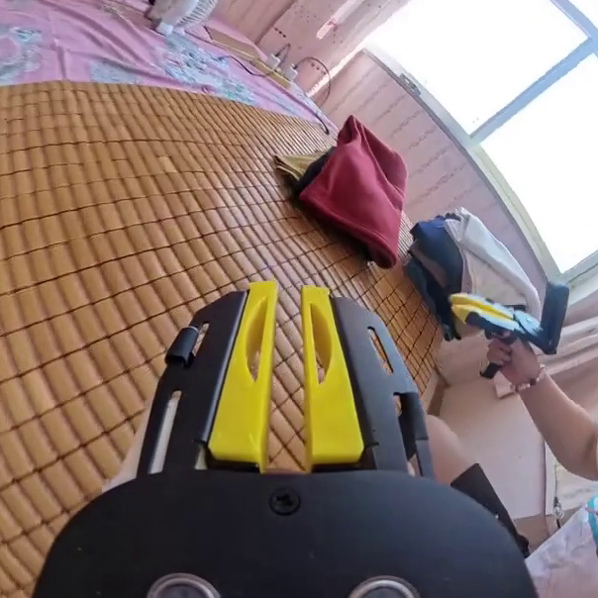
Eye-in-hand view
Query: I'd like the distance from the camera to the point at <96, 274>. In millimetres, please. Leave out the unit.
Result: 224
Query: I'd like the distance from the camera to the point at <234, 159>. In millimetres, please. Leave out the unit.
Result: 451
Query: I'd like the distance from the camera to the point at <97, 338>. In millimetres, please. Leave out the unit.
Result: 203
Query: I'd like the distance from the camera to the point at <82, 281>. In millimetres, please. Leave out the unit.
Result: 212
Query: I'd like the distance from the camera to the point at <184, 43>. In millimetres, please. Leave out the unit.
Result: 578
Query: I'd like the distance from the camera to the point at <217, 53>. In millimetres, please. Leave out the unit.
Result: 667
